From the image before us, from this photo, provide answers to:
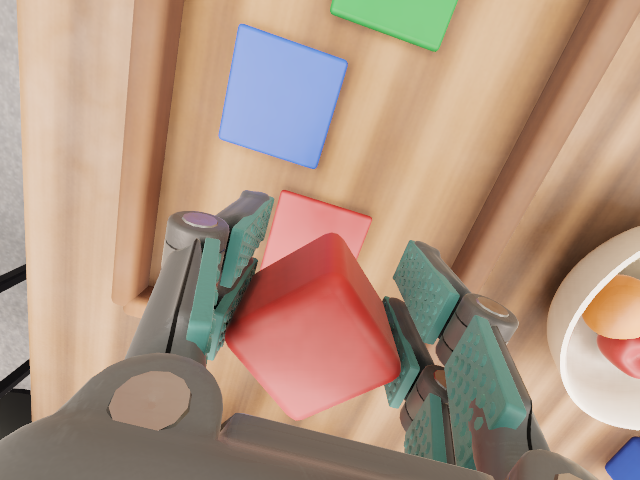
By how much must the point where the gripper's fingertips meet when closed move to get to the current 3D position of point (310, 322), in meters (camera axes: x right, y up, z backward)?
(-0.005, -0.007, 0.031)

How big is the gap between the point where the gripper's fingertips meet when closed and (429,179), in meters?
0.104

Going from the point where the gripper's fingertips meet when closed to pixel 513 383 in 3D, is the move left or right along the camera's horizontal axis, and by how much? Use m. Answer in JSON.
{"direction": "right", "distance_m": 0.036}

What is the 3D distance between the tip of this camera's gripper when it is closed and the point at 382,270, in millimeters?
92

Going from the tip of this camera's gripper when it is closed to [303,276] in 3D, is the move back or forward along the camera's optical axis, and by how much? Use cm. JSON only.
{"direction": "back", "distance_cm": 2.4}

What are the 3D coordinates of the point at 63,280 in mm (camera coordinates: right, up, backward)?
(-194, -31, -233)

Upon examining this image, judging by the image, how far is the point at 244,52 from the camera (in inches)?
6.36

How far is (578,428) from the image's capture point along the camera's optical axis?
274mm

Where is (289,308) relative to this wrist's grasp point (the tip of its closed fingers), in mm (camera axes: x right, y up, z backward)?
(-12, -3, 32)

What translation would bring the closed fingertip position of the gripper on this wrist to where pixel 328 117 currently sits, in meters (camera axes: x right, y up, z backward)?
(0.002, 0.087, -0.044)

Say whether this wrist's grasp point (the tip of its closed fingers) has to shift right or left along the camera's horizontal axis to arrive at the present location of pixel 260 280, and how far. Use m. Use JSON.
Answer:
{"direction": "left", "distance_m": 0.026}

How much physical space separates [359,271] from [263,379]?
54 mm

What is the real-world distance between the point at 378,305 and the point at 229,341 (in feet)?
0.194

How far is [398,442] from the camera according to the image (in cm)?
28.5

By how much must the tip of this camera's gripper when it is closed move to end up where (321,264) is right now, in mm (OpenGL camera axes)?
(-2, 10, 24)

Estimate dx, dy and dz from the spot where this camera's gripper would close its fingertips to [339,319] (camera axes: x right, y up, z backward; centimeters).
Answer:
(0.4, -0.6, 3.2)

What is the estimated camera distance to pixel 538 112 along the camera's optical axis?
0.166 metres

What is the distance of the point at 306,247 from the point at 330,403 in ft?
0.194

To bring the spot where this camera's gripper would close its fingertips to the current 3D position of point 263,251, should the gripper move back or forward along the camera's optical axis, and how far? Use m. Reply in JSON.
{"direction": "forward", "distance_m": 0.079}

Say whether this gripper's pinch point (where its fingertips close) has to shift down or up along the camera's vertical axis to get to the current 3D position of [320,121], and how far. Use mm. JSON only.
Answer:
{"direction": "up", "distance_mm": 85}
